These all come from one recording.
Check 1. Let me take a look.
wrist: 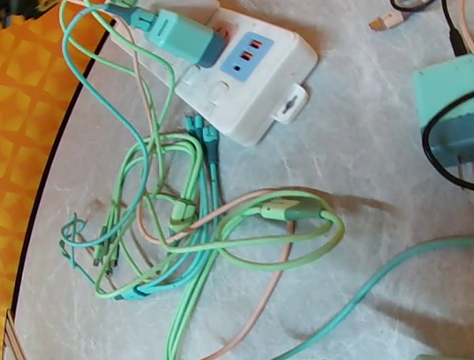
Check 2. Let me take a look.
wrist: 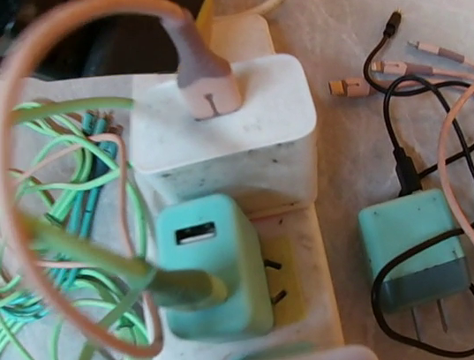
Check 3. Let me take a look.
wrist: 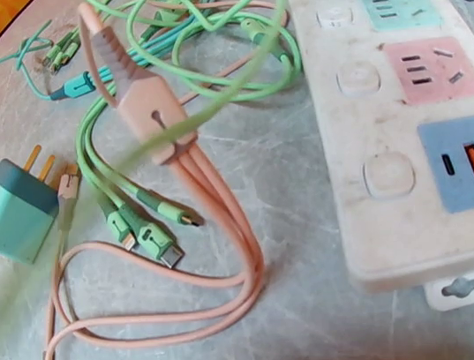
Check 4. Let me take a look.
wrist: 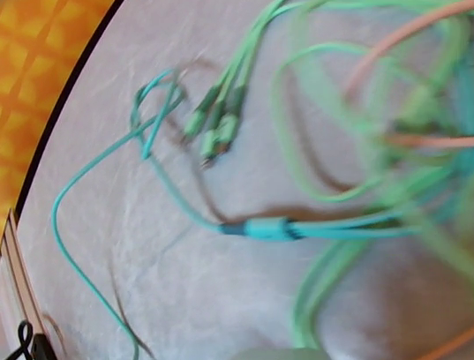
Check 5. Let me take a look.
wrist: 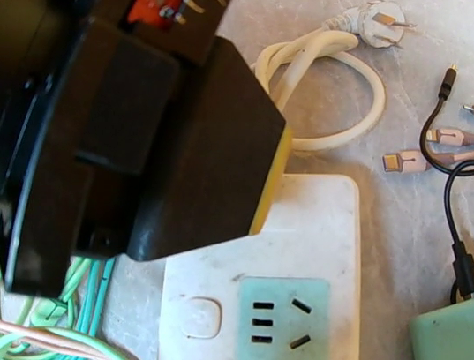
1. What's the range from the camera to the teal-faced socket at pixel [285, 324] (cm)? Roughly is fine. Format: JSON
{"estimate_cm": 13}
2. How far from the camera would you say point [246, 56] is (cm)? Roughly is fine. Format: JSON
{"estimate_cm": 23}
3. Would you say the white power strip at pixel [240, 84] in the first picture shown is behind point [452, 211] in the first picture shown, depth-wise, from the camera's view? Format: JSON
{"estimate": true}
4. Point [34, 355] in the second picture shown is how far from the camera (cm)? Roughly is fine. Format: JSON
{"estimate_cm": 17}
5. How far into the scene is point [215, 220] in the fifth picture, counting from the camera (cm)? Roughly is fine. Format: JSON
{"estimate_cm": 10}
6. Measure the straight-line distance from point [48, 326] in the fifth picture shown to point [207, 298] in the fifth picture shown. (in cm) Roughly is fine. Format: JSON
{"estimate_cm": 10}
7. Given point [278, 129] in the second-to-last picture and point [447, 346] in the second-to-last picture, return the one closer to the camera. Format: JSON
{"estimate": "point [447, 346] in the second-to-last picture"}
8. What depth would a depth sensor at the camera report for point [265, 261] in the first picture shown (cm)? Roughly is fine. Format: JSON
{"estimate_cm": 21}
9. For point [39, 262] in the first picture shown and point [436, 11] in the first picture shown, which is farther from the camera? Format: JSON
{"estimate": "point [39, 262] in the first picture shown"}
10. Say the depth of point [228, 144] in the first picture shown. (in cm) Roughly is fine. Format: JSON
{"estimate_cm": 26}
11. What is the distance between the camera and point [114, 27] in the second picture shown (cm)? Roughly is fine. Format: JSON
{"estimate_cm": 11}
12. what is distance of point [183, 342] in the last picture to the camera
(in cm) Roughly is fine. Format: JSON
{"estimate_cm": 13}
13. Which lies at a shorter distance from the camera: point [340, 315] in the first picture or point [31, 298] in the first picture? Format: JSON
{"estimate": "point [340, 315] in the first picture"}
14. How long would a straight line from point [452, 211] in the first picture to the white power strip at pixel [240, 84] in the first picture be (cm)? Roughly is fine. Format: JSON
{"estimate_cm": 15}
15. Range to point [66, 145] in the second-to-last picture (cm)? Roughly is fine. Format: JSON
{"estimate_cm": 35}
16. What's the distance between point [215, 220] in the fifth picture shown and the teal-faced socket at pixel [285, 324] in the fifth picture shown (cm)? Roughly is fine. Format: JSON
{"estimate_cm": 5}
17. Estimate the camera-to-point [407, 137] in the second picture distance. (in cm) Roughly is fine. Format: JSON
{"estimate_cm": 18}
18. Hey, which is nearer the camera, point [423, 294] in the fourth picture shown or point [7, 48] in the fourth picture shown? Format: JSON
{"estimate": "point [423, 294] in the fourth picture shown"}
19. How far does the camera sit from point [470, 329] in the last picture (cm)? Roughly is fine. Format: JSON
{"estimate_cm": 11}
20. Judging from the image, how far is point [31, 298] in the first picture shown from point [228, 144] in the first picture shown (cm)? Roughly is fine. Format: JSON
{"estimate_cm": 39}
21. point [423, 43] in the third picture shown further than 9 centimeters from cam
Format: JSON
{"estimate": true}
